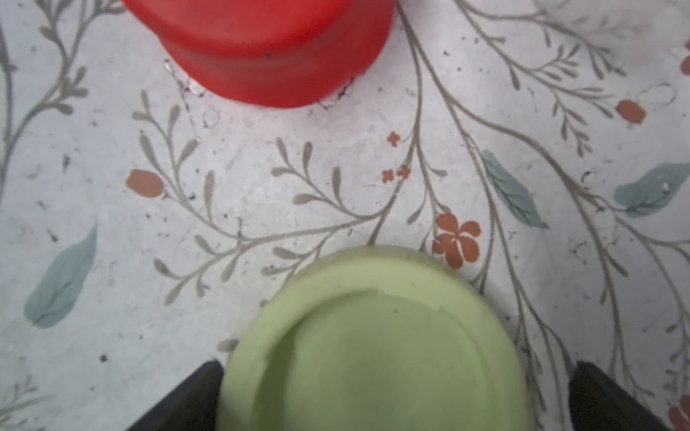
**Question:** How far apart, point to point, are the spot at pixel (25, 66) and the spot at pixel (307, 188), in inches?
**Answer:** 3.5 inches or so.

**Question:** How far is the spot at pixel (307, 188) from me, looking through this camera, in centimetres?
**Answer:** Maybe 10.8 centimetres.

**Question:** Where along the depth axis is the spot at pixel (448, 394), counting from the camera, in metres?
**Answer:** The spot at pixel (448, 394) sits about 0.095 metres away.

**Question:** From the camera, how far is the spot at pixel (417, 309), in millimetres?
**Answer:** It's 95 millimetres away.

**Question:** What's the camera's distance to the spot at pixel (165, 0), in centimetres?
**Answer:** Somewhere near 7.9 centimetres.

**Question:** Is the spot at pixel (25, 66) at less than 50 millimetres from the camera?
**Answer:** No.

